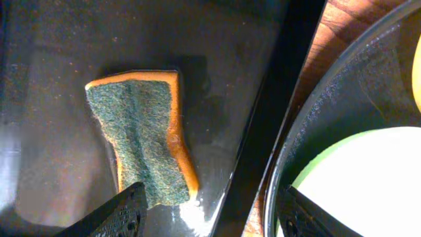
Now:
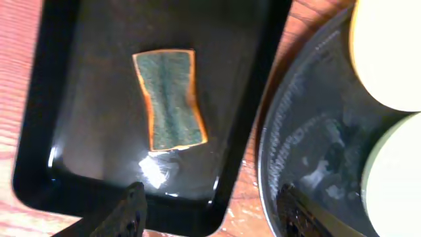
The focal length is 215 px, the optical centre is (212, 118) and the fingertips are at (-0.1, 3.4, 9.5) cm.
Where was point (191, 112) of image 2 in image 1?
[173, 162]
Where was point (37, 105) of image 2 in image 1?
out of view
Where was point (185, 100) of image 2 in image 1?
[164, 146]
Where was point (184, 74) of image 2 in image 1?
[162, 112]
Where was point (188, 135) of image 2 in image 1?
[169, 194]
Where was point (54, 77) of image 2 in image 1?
out of view
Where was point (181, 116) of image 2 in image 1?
[158, 170]
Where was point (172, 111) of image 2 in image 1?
[146, 162]
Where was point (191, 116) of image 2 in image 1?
[173, 168]
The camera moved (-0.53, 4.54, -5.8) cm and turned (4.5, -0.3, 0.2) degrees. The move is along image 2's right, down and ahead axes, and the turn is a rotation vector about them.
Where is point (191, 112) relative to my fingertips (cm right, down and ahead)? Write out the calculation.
Same point in image 1: (173, 162)
Lens distortion: small
With the camera's turn undone = (173, 162) rotated by (-4.5, 0.3, -0.2) degrees = (174, 180)
Disparity in y = 180 − 112 = 68 px
Pixels from centre = 180 − 118 = 62 px
Depth = (focal length × move down − pixels from centre × move ahead) / disparity = (215 × 4.54 − 62 × (-5.8)) / 68 = (976.1 − (-359.6)) / 68 = 1335.7 / 68 = 19.6 cm
Right of the camera = (x − centre x) × depth / focal length = (191 − 212) × 19.6 / 215 = -1.9 cm
Down from the camera = (y − centre y) × depth / focal length = (112 − 118) × 19.6 / 215 = -0.5 cm
From the fingertips = (right, down, depth) − fingertips = (-1.9, -0.5, 19.6) − (-0.1, 3.4, 9.5) = (-1.8, -3.9, 10.1) cm
Would the fingertips close on that exact spot? no
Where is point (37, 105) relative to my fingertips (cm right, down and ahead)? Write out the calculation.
Same point in image 1: out of view, so can't triangulate
Estimated depth ≈ 17.8 cm
Right of the camera ≈ -14.7 cm
Down from the camera ≈ -1.2 cm
From the fingertips = (right, down, depth) − fingertips = (-14.7, -1.2, 17.8) − (-0.1, 3.4, 9.5) = (-14.6, -4.6, 8.3) cm
Would the fingertips close on that exact spot? no
